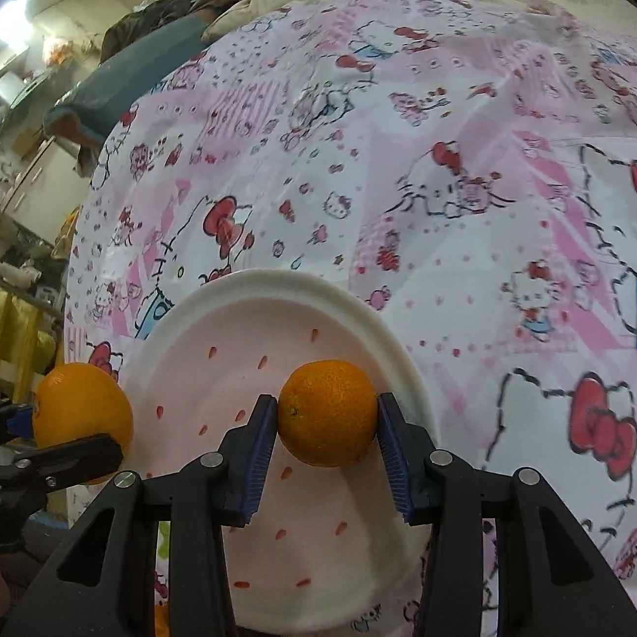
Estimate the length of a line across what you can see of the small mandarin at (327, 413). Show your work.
Physical size ≈ 4.5 cm
Opposite edges: (327, 468), (328, 359)
Size in the image = √((328 − 327)² + (468 − 359)²) = 109 px
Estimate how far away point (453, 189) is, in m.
0.154
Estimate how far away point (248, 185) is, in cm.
22.2
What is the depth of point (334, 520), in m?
0.126
